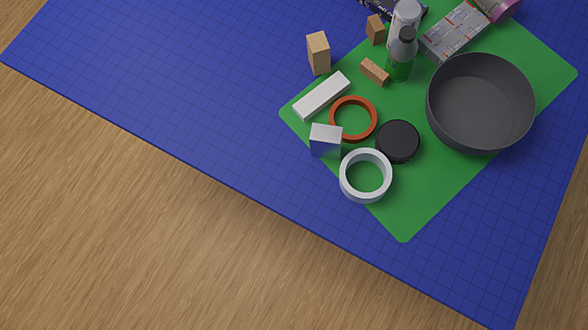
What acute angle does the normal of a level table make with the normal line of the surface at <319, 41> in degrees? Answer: ~0°
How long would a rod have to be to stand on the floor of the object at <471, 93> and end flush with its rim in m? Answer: ~0.071 m
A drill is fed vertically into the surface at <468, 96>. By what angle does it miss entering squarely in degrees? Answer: ~0°
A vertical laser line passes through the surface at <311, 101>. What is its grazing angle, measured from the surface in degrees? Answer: ~90°
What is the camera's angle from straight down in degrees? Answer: ~17°
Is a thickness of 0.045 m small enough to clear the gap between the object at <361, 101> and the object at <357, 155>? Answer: No
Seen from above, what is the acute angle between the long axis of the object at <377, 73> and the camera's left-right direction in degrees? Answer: ~43°
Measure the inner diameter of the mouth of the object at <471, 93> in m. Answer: ~0.197 m
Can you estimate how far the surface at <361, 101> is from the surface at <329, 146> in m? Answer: ~0.142 m
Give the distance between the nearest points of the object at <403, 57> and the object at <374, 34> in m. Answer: ~0.047 m
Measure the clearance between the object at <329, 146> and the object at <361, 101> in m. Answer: ~0.007 m
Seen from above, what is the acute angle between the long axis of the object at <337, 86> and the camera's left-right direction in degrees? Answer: ~39°
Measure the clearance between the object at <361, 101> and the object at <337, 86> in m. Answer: ~0.013 m
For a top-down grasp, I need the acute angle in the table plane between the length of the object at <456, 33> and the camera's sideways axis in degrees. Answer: ~40°
